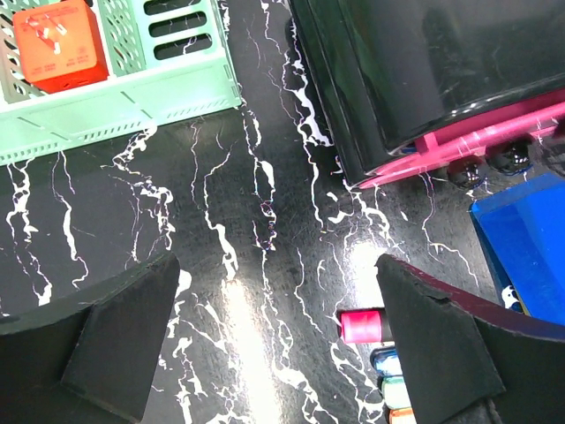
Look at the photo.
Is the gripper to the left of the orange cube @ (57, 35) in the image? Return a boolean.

false

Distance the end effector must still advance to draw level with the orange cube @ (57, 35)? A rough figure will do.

20 centimeters

